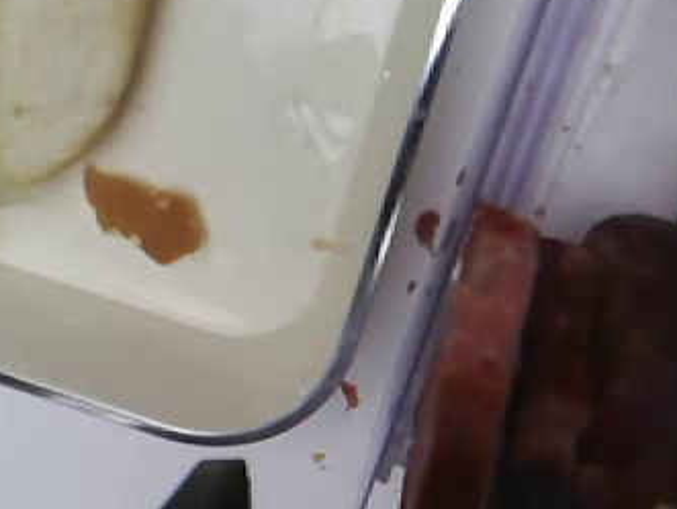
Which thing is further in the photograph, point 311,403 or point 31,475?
point 31,475

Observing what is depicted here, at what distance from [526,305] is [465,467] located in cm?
2.3

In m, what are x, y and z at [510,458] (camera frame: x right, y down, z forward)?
(0.024, 0.029, 0.139)

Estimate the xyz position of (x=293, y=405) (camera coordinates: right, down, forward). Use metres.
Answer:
(-0.008, 0.027, 0.181)

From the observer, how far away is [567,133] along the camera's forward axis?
17.8 centimetres

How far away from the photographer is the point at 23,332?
7.75 inches

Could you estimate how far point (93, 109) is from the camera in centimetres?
18.1

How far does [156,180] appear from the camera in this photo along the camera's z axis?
194mm

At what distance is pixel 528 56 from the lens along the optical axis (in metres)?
0.175

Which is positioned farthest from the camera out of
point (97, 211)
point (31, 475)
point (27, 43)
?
point (31, 475)

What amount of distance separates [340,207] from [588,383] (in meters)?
0.068

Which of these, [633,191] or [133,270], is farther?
[133,270]

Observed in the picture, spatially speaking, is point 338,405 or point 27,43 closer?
point 27,43

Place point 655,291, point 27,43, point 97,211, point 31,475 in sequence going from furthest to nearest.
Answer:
point 31,475 > point 97,211 > point 27,43 > point 655,291

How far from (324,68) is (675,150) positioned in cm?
6.4

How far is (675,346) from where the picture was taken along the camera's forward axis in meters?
0.136

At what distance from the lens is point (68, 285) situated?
8.14 inches

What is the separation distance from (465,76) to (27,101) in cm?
7.8

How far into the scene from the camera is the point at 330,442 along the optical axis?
0.696 ft

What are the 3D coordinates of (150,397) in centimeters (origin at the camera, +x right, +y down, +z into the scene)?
(-3.5, 2.7, 19.0)

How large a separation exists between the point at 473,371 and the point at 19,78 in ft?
0.336

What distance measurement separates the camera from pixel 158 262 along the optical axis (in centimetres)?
19.9
